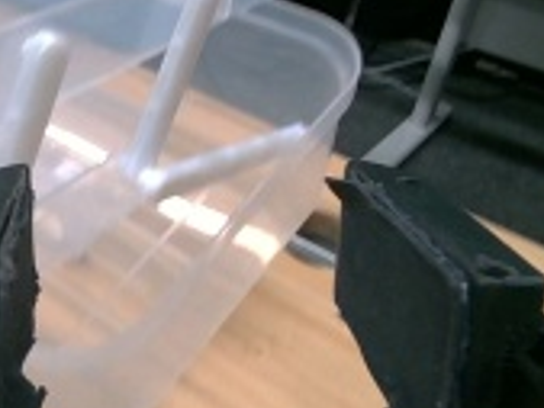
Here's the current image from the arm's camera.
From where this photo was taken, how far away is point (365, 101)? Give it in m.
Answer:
The depth is 1.90 meters.
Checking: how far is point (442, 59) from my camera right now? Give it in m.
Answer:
It's 1.68 meters away.
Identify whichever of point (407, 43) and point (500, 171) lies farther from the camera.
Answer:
Point (407, 43) is deeper.
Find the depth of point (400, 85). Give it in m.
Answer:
About 1.99 meters from the camera.
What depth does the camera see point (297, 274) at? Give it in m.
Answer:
Around 0.39 meters.
